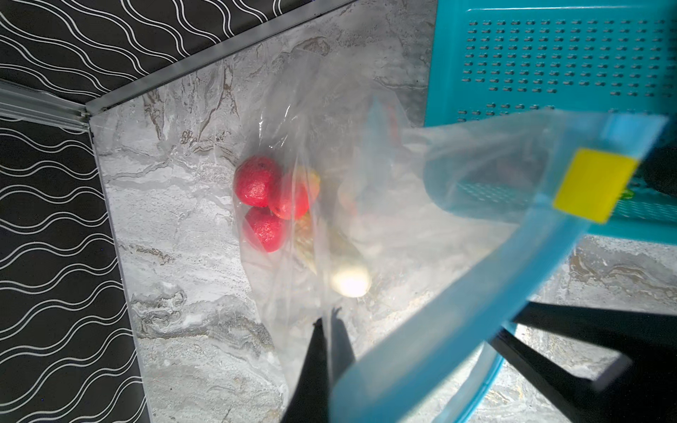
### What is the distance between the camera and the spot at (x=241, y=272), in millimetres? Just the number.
348

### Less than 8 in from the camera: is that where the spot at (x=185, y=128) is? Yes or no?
no

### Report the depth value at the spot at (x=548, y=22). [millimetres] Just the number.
271

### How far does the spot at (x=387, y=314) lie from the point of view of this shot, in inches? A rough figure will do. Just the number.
12

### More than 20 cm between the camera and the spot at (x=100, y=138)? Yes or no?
yes

